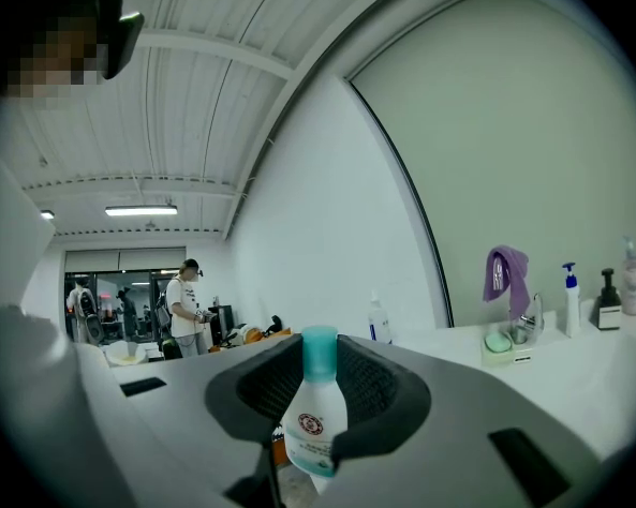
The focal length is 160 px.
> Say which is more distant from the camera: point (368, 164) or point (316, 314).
Point (316, 314).
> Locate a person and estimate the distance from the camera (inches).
(183, 301), 48.4 inches
